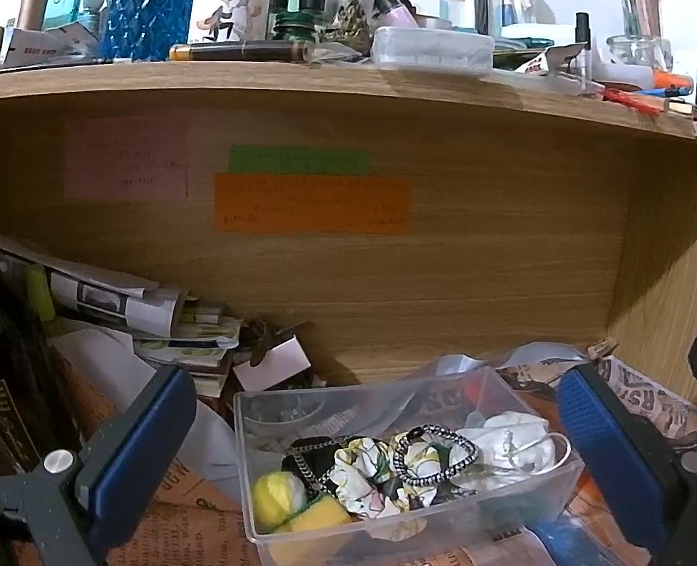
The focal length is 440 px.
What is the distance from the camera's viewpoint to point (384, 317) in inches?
19.94

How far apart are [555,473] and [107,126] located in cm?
52.1

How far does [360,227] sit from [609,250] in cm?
35.0

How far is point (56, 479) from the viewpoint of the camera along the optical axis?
2.50 inches

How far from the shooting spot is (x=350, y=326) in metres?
0.50

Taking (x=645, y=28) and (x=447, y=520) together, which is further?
(x=645, y=28)

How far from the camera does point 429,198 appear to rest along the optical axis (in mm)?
467

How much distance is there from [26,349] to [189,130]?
0.875 feet

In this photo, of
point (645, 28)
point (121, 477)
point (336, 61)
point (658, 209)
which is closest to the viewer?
point (121, 477)

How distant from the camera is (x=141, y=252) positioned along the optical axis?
43.8 centimetres

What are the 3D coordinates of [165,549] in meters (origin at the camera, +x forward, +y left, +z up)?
(0.277, 0.146, -0.213)

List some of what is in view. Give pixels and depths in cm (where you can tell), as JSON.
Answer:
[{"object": "face mask", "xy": [513, 443], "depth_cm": 30.2}, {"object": "clear plastic bin", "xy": [548, 485]}]

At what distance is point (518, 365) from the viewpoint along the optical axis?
1.836 feet

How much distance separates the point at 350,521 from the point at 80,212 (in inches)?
15.86

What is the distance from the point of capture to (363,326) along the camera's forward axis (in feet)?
1.66

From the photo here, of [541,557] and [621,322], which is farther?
[621,322]

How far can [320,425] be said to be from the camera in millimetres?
421

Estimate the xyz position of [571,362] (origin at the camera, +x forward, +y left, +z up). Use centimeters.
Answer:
(56.5, -31.7, -12.0)
